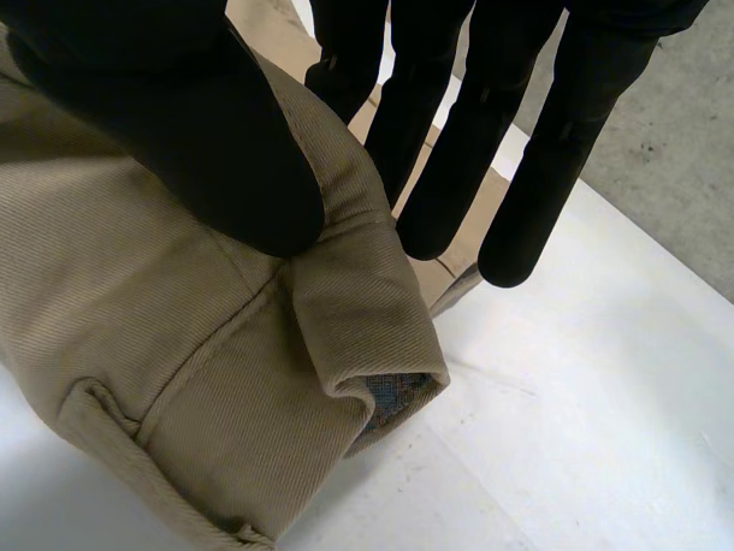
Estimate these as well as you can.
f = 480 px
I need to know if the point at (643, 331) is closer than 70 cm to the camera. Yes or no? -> yes
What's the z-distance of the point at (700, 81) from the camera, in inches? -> 21.1 in
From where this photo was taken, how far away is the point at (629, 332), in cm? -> 34.6 cm
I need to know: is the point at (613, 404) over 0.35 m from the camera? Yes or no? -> no
